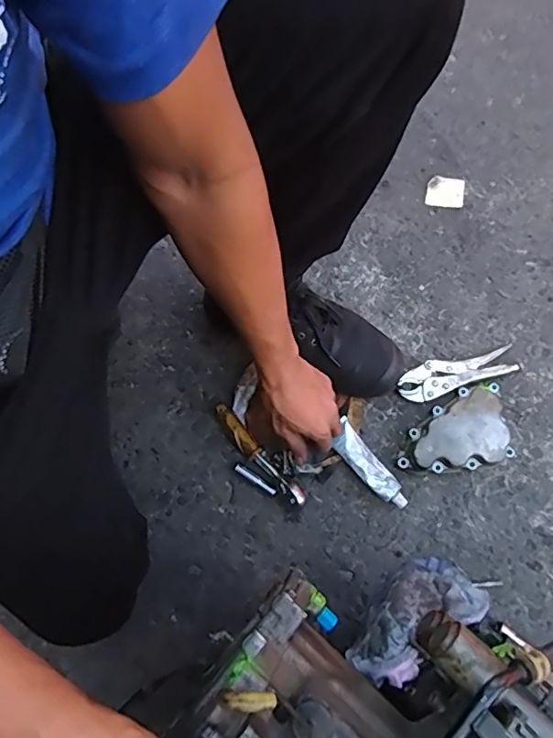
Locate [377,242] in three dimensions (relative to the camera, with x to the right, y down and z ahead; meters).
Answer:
(0.155, -0.194, 0.806)

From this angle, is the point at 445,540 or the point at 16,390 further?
the point at 445,540

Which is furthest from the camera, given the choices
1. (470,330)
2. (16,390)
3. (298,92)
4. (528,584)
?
(470,330)

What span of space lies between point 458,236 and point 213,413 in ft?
1.488

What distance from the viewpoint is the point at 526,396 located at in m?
0.742

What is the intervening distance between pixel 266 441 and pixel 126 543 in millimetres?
223

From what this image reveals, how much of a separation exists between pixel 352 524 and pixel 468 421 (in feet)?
0.670

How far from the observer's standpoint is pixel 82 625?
59.9 centimetres

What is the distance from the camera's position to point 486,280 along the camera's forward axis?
2.576ft

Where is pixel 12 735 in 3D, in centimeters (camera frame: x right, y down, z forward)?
(-14.8, 20.6, 29.7)

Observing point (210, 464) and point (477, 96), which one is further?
point (477, 96)

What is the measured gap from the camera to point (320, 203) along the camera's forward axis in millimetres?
502

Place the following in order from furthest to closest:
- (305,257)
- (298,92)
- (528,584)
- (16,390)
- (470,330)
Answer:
(470,330), (528,584), (305,257), (16,390), (298,92)

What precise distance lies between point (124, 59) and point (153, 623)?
650mm

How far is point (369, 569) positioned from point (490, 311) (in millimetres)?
404

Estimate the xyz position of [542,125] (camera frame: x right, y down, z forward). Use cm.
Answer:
(42.2, -38.6, 83.8)

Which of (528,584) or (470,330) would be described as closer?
(528,584)

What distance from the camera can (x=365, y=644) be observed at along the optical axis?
22.58 inches

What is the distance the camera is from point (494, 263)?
791mm

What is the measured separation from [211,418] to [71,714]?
45.4cm

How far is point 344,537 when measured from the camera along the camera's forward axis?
0.703 m

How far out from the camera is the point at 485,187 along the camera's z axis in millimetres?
821

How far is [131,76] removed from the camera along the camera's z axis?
0.855 feet
